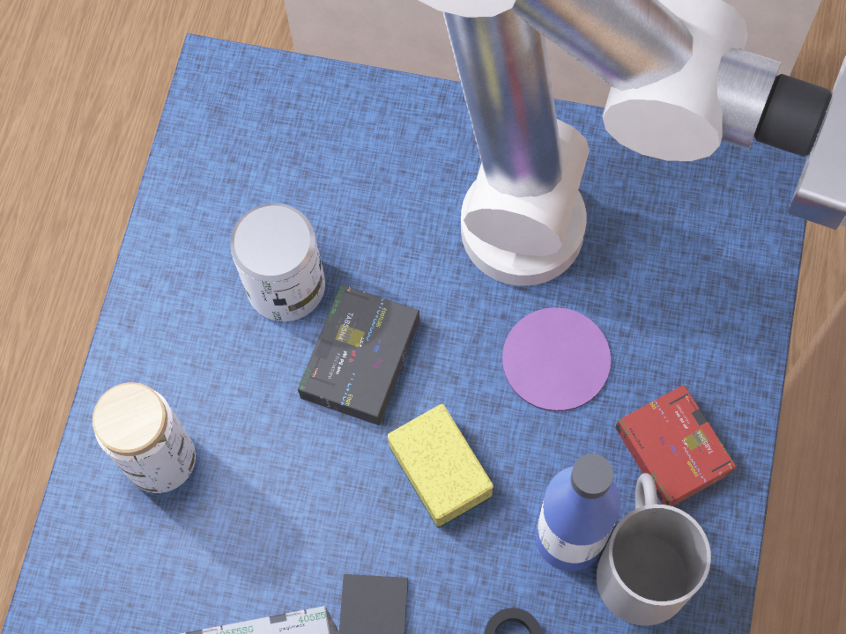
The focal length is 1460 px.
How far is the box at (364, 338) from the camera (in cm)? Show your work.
Physical span ≈ 11.1 cm
Endpoints: (337, 410), (380, 298)
Span in the image = √((380 - 337)² + (410 - 298)²) = 120 px
Distance = focal length × physical span / span in the image = 1460 × 11.1 / 120 = 135.1 cm
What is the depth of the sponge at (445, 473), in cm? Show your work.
Physical span ≈ 9.2 cm
Endpoints: (413, 419), (468, 511)
Span in the image = √((468 - 413)² + (511 - 419)²) = 107 px
Distance = focal length × physical span / span in the image = 1460 × 9.2 / 107 = 125.5 cm
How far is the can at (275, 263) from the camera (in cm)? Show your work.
Physical span ≈ 7.2 cm
Endpoints: (239, 274), (318, 251)
Span in the image = √((318 - 239)² + (274 - 251)²) = 82 px
Distance = focal length × physical span / span in the image = 1460 × 7.2 / 82 = 128.2 cm
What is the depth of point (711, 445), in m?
1.279
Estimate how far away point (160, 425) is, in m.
1.180
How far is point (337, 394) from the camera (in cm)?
130.0
